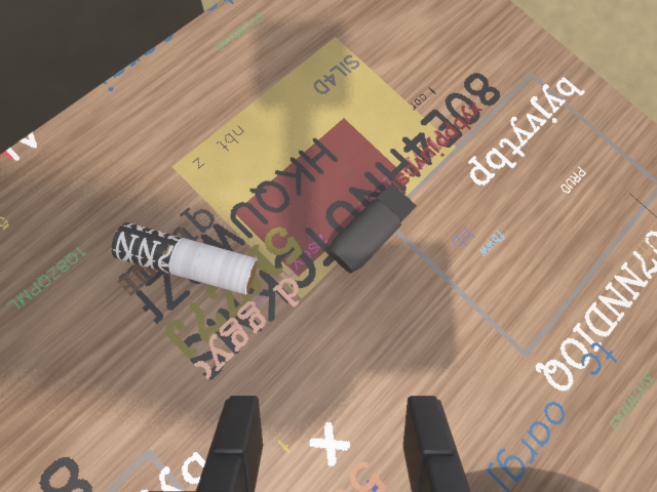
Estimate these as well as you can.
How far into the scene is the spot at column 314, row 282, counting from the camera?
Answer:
Close to 8.0 in.
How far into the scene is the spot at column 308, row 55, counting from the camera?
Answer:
Close to 9.2 in.
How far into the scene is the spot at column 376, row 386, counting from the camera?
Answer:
Close to 7.6 in.
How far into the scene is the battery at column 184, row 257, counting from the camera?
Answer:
Close to 7.2 in.
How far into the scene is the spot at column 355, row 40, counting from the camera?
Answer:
Close to 9.4 in.
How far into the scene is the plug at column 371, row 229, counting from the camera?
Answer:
Close to 7.8 in.
